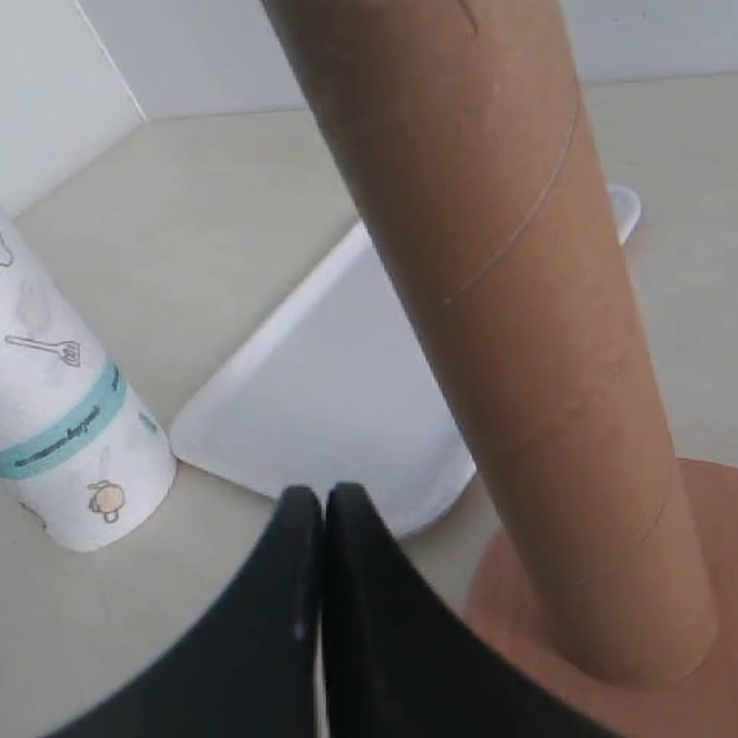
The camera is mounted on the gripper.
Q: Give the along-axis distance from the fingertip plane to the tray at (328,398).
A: 28.1 cm
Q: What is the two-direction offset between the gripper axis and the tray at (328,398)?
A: Right by 0.4 cm and down by 10.7 cm
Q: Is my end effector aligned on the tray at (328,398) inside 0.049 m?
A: No
